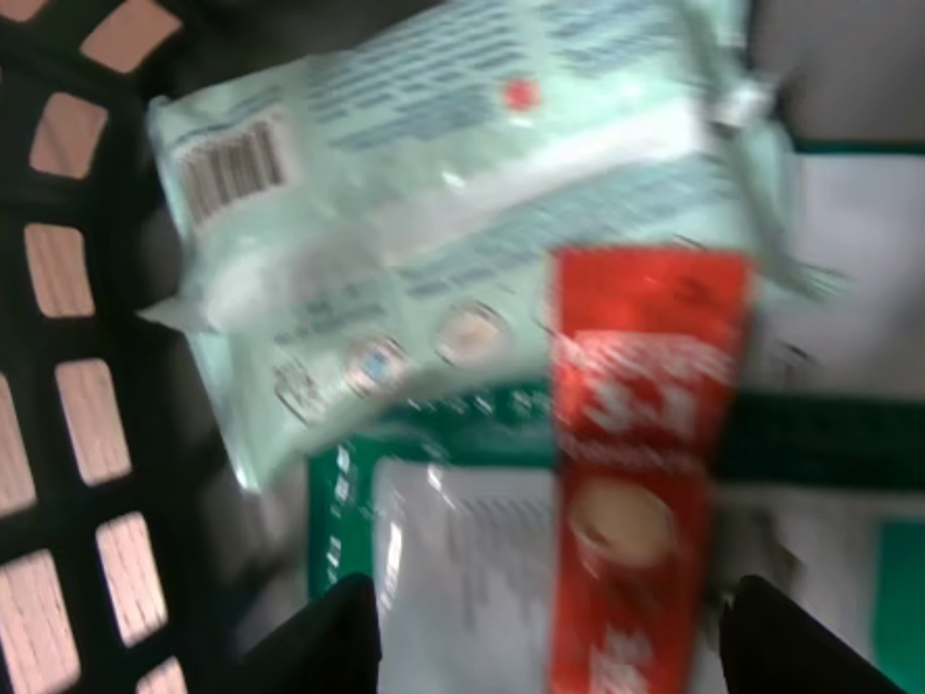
**Question:** distance from camera to the white barcode strip seen at (233, 165)? Measure in millimeters.
**Answer:** Along the camera's viewing axis, the white barcode strip seen at (233, 165) is 129mm out.

**Question:** how far do I still have to push forward to be even with the red pouch seen at (653, 300)
Measure in millimeters.
**Answer:** Along where the gripper points, the separation between its tips and the red pouch seen at (653, 300) is 39mm.

**Question:** Checking alignment with the red pouch seen at (653, 300): does the arm go left or right?
**Answer:** To reach the red pouch seen at (653, 300), the hand has to go right.

**Question:** Estimate the left/right move needed to align the gripper with the white barcode strip seen at (233, 165). Measure in millimeters.
**Answer:** The TCP must translate sideways to align with the white barcode strip seen at (233, 165), by 59mm to the left.

**Question:** Is the red pouch seen at (653, 300) higher or lower than the gripper's aim point in the wrist camera, and by what distance? Measure in millimeters.
**Answer:** According to the wrist camera, the red pouch seen at (653, 300) sits relative to the claw's center line at 33mm up.

**Question:** Tell me whether the white barcode strip seen at (233, 165) is above or below the gripper axis in the wrist view, and how far. Measure in millimeters.
**Answer:** In tool coordinates, the vertical delta from the gripper's pointing axis to the white barcode strip seen at (233, 165) is 52mm up.

